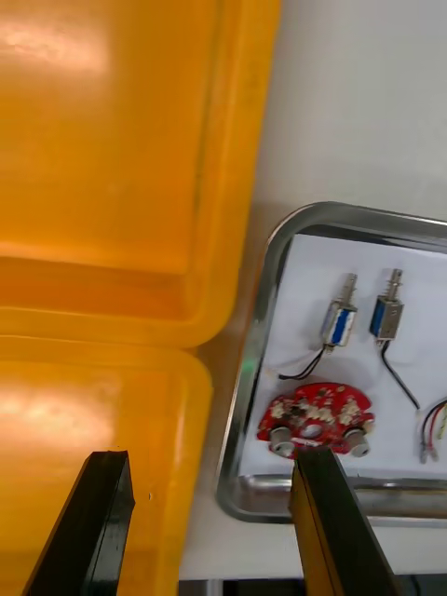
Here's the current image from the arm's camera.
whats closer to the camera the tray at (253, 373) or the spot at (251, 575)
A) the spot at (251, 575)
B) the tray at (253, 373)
B
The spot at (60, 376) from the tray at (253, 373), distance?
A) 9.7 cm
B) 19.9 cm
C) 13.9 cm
C
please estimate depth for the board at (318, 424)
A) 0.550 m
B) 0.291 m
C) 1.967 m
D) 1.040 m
B
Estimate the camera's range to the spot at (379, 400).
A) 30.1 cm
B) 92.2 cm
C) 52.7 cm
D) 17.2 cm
A
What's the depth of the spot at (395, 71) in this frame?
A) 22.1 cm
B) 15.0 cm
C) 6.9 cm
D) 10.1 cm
A
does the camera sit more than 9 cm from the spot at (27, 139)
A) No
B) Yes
B
